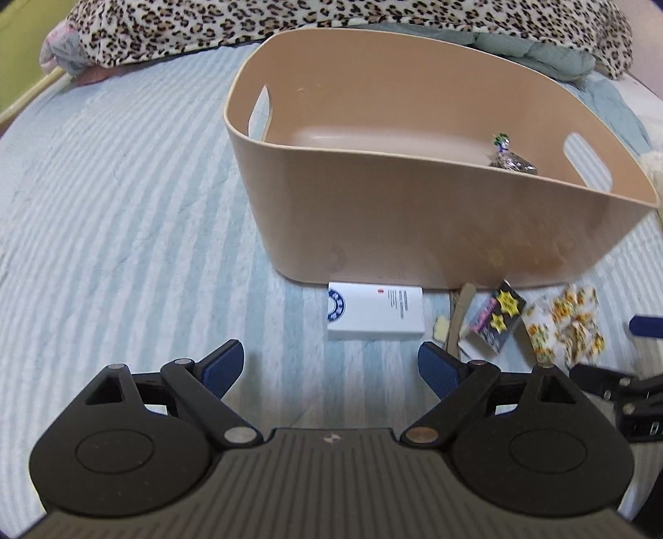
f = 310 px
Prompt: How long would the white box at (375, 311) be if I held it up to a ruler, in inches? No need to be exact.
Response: approx. 2 in

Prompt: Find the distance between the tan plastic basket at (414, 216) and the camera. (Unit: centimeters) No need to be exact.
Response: approx. 13 cm

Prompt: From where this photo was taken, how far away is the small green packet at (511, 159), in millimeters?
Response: approx. 260 mm

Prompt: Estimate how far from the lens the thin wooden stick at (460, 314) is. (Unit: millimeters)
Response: approx. 185 mm

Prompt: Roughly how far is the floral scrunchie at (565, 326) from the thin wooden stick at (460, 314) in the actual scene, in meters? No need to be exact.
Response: approx. 0.08 m

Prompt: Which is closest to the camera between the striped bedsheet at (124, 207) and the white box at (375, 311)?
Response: the white box

